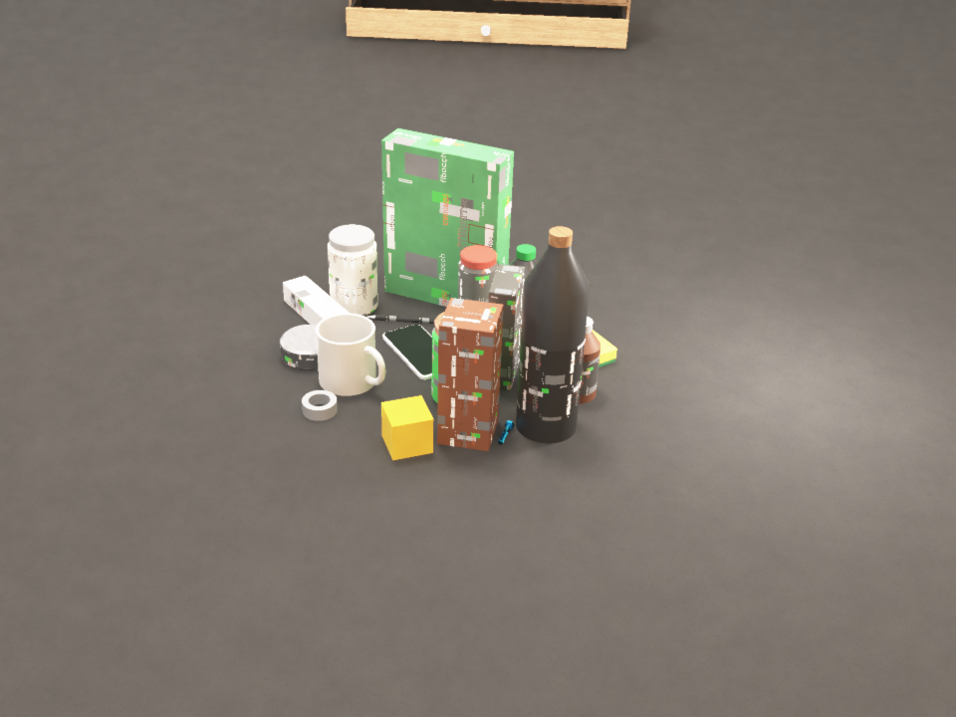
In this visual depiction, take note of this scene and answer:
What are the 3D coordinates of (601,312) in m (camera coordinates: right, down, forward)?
(0.209, -0.078, 1.882)

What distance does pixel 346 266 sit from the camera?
178.5 centimetres

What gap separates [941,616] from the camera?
1.317 metres

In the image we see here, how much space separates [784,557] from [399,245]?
81.7 cm

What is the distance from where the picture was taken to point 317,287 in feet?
6.077

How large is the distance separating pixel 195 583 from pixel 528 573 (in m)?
0.399

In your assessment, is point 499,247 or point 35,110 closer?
point 499,247

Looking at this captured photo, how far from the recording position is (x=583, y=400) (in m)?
1.655

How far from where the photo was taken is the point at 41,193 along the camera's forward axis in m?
2.203

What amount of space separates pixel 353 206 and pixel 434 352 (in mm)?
687

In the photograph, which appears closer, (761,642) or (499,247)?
(761,642)

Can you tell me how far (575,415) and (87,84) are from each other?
1.751 metres

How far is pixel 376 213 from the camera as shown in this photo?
217.1 centimetres

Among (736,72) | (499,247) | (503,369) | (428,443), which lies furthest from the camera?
(736,72)

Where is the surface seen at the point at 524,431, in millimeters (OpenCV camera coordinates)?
(66, 104, 1582)

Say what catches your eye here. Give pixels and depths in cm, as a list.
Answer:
- bottle (552,343): 148.2 cm
- phone (412,349): 175.5 cm

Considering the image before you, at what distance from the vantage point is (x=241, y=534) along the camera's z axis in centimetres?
140.1

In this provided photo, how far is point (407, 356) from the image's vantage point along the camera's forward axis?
1737 mm
